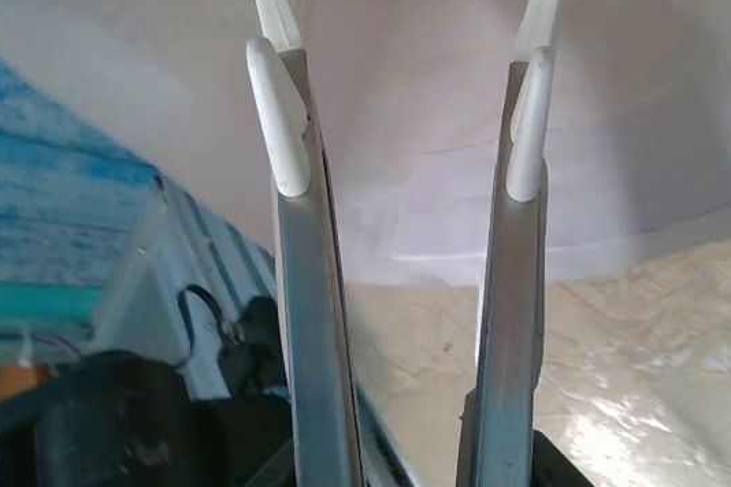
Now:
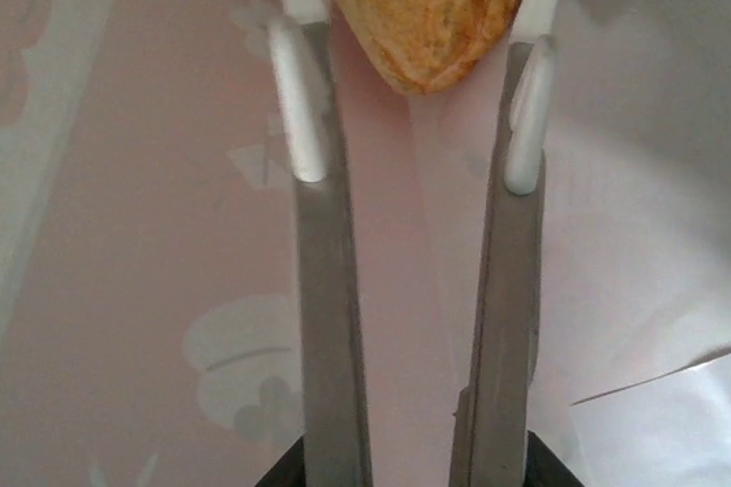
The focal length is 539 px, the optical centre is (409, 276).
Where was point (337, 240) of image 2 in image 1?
moved
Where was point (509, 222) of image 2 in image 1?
moved
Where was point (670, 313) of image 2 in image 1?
[581, 116]
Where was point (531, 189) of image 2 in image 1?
moved
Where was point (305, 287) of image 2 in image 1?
moved
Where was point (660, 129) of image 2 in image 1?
out of view
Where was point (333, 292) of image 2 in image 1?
moved
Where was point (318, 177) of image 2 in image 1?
moved
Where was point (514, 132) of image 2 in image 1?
moved
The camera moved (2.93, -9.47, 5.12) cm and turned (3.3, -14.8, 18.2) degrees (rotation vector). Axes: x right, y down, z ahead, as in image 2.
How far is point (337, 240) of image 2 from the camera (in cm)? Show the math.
Match in image 1: it moved, so can't triangulate
Estimated depth ≈ 8.4 cm
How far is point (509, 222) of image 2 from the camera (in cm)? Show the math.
Match in image 1: it moved, so can't triangulate
Estimated depth ≈ 8.7 cm
